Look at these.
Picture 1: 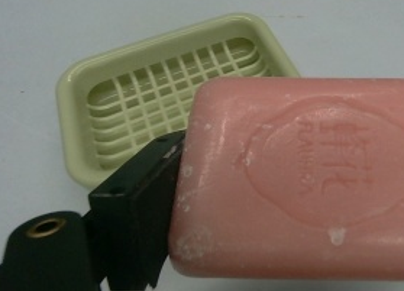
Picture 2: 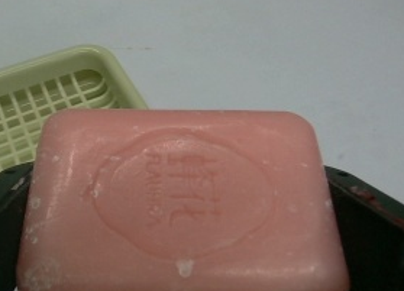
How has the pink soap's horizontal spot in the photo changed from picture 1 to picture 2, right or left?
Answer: Left
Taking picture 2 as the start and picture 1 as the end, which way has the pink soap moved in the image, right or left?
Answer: Right
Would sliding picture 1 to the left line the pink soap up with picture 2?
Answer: Yes
